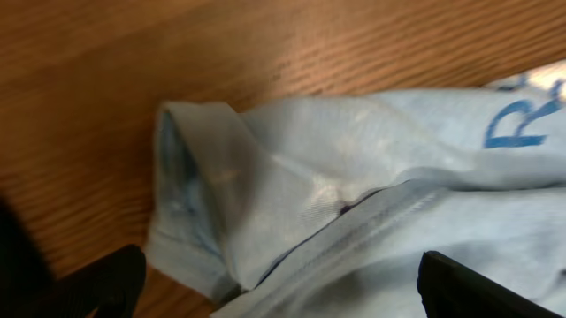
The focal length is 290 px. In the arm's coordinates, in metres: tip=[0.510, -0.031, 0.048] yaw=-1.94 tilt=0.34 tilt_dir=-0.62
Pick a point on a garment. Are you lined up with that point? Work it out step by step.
Garment: pixel (274, 171)
Going straight down, the gripper lands at: (276, 228)
Offset right in the picture ≈ 0.000 m
Offset up in the picture ≈ 0.025 m
Picture right, in the arm's axes = (cos(yaw), sin(yaw)) = (cos(-1.94), sin(-1.94)) = (-0.361, -0.933)
Picture up, in the arm's axes = (-sin(yaw), cos(yaw)) = (0.933, -0.361)
Move = offset right * picture right + offset up * picture up = 0.000 * (-0.361, -0.933) + 0.025 * (0.933, -0.361) = (0.023, -0.009) m
Target = tip + move = (0.510, -0.031) + (0.023, -0.009) = (0.533, -0.040) m
Length of the move = sqrt(0.023^2 + (-0.009)^2) = 0.025 m
Lined up (within 0.02 m)? 0.025 >= 0.02, so no
